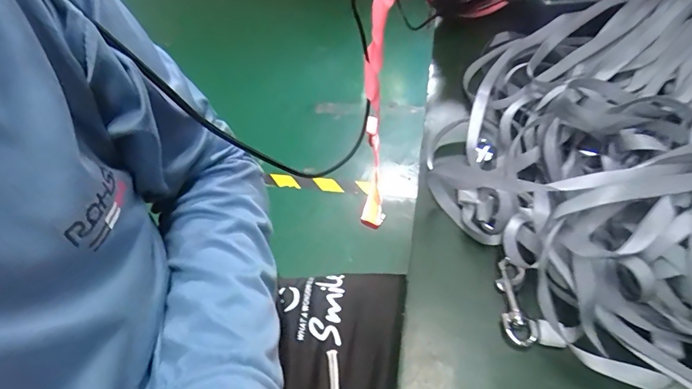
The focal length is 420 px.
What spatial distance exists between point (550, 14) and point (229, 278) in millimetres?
372

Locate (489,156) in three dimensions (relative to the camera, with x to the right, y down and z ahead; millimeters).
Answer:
(114, -30, 334)

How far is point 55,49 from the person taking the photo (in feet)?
0.681

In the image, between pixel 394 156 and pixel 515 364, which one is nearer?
pixel 515 364

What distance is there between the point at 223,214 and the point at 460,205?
0.594 ft

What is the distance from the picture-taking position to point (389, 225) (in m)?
1.353

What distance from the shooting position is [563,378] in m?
0.241

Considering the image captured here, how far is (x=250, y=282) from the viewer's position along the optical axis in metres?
0.298

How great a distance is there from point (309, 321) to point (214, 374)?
8.11 inches

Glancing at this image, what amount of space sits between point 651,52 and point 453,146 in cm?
16.5

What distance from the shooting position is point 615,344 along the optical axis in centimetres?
23.1

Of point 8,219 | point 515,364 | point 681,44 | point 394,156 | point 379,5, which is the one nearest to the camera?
point 8,219

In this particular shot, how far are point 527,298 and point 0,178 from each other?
0.282 m

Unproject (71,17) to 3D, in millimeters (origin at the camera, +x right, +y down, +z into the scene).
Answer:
(-139, -90, 213)

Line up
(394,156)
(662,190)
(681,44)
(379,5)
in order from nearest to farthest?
(662,190)
(681,44)
(379,5)
(394,156)

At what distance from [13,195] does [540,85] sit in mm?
373

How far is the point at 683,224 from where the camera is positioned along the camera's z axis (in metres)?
0.223

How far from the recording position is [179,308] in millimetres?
287

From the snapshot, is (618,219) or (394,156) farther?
(394,156)

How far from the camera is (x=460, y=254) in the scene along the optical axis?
0.962 ft

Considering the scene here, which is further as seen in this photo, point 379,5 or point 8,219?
point 379,5

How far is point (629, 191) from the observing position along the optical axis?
0.227 m

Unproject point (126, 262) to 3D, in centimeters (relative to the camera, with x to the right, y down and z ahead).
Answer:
(-13.2, 4.1, 25.4)
